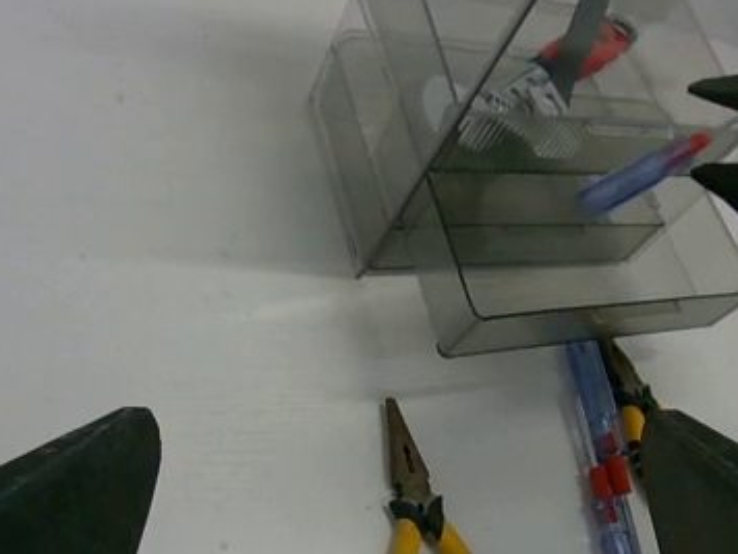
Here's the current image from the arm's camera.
(1) How far is the spot at (191,349) from where the picture was taken?
(a) 473mm (b) 962mm
Solution: a
(2) Quick sanity check: the spot at (231,291) more than 880mm out from the camera?
(a) Yes (b) No
Solution: b
(3) Depth estimate for the spot at (384,71), please.
(a) 1413mm (b) 504mm (c) 844mm (d) 2367mm
Solution: b
(4) From the spot at (716,513), how far is the spot at (376,451)?
(a) 59mm (b) 379mm (c) 204mm (d) 110mm
Solution: b
(5) what depth is the spot at (276,501) at
(a) 439mm (b) 754mm
Solution: a
(6) If I'm looking through this camera, how far away is the spot at (376,451)?
(a) 827mm (b) 477mm (c) 1434mm (d) 275mm
Solution: b
(7) Estimate the true distance between the spot at (276,501) and the spot at (473,59).
(a) 157mm (b) 256mm
Solution: b
(8) More than 600mm between the camera and the spot at (473,59)?
(a) Yes (b) No
Solution: b
